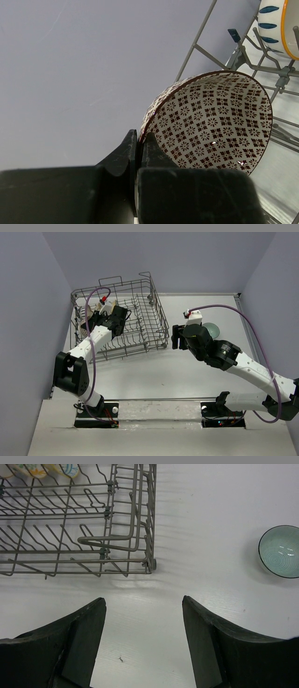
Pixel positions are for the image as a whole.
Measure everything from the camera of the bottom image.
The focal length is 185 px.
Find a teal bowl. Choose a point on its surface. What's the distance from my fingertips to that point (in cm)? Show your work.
Where the fingertips would meet: pixel (143, 601), depth ≈ 14.9 cm
Teal bowl: pixel (280, 551), depth ≈ 40.0 cm
Ahead = object depth − fingertip depth = 40.0 − 14.9 = 25.1 cm
Right of the fingertips ≈ 29.0 cm
Down from the fingertips ≈ -7.6 cm
Straight-line distance = √(ahead² + right² + down²) = √(25.1² + 29.0² + (-7.6)²) = 39.1 cm
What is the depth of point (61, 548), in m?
0.449
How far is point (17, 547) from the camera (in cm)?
44.9
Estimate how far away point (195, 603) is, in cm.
12.5
